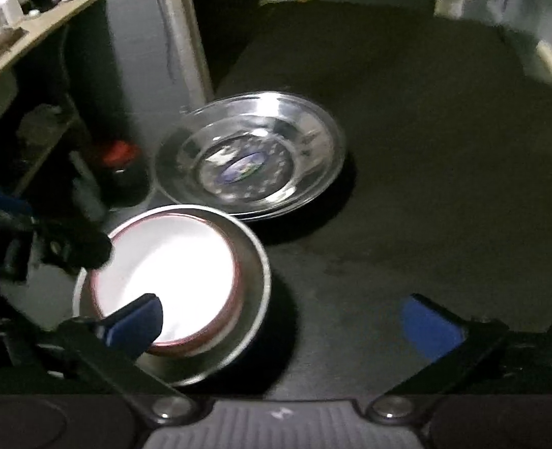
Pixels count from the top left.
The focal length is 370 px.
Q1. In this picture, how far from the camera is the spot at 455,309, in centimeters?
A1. 24 centimeters

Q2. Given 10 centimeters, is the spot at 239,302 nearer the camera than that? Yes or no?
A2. no

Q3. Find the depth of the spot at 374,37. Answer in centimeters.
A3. 49 centimeters

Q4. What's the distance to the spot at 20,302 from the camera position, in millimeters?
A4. 923 millimeters

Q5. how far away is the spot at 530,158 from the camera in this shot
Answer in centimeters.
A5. 32 centimeters

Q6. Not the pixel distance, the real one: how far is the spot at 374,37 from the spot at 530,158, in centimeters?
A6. 30 centimeters

